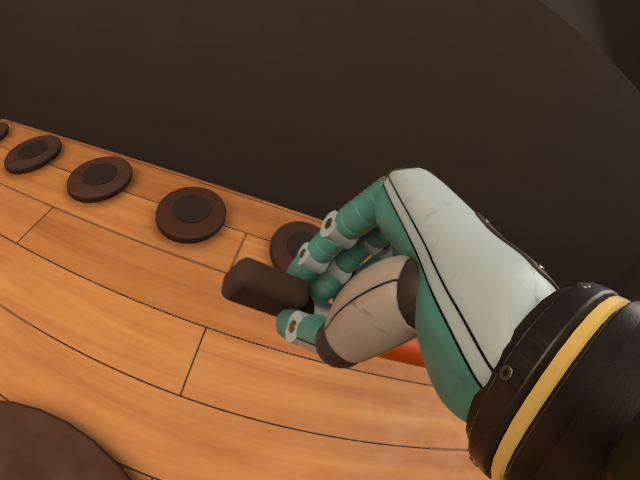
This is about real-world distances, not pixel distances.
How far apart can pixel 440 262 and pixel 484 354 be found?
29 millimetres

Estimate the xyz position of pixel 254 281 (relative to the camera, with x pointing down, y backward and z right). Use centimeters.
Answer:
(2.1, -16.3, -3.3)

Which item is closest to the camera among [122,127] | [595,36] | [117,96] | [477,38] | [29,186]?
[29,186]

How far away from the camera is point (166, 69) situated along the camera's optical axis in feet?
2.39

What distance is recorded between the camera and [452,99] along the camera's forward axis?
717 millimetres

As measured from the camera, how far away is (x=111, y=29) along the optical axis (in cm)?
65.0

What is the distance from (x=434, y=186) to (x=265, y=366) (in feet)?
1.23

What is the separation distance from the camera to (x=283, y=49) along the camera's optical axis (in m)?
0.69

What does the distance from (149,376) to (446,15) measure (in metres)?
0.88

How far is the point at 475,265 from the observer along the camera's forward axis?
3.08 inches

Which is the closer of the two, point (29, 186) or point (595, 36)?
point (29, 186)

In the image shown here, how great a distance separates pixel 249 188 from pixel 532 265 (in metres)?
0.92

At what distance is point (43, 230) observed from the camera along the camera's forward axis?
0.43m

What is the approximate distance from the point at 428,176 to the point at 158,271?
459mm

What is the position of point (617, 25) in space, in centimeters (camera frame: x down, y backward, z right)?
(-112.3, -94.7, 155.7)

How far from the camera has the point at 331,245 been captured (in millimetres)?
173

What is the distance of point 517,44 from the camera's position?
23.58 inches

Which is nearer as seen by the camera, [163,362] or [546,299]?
[546,299]

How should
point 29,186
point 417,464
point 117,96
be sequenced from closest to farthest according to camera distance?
point 417,464, point 29,186, point 117,96

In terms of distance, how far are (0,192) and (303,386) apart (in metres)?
0.69

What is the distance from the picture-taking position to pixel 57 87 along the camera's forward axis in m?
0.75

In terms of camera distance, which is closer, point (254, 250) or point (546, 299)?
point (546, 299)

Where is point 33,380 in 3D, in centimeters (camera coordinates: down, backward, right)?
(17.3, -27.0, -35.2)
